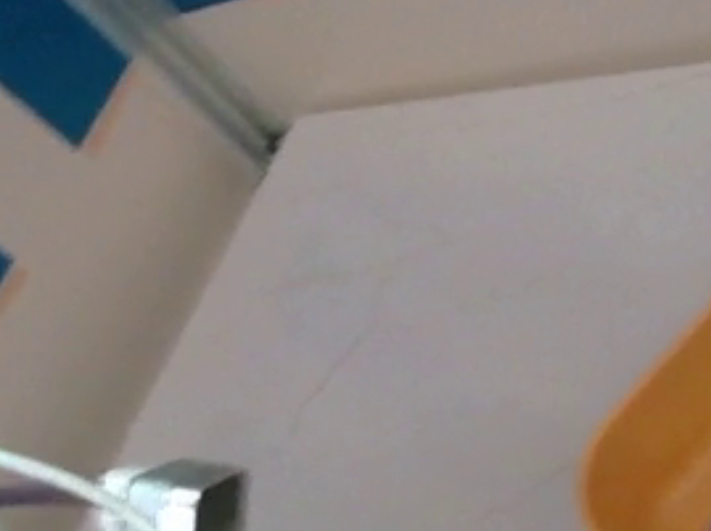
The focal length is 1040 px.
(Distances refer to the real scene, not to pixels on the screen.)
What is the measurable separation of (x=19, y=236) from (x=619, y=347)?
49.5cm

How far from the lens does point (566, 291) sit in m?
0.64

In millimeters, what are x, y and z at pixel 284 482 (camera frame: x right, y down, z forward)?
(-48, 147, 692)

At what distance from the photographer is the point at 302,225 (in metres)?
0.85

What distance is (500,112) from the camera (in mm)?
781

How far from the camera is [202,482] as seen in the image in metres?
0.31

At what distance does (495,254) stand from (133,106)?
0.39m

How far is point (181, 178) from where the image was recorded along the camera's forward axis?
0.96 m

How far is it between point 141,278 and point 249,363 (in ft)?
0.60

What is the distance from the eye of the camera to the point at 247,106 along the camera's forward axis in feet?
3.22

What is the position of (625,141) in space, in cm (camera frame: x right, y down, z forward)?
(17.4, -7.9, 68.4)

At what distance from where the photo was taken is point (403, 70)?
0.84 metres

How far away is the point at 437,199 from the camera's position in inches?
30.25

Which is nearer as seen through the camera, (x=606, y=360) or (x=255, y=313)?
(x=606, y=360)

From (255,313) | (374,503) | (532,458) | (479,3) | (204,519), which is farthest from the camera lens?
(255,313)

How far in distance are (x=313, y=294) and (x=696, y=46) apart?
0.32m

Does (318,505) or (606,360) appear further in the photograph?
(318,505)

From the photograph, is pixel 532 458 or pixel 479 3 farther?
pixel 479 3

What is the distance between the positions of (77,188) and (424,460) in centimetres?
41.5

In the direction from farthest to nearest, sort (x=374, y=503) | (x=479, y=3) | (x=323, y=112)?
(x=323, y=112) → (x=479, y=3) → (x=374, y=503)

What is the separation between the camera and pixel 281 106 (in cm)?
96.4

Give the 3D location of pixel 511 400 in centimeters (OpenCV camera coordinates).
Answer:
(9.3, 8.1, 61.4)

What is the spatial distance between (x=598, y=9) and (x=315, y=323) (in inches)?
11.40
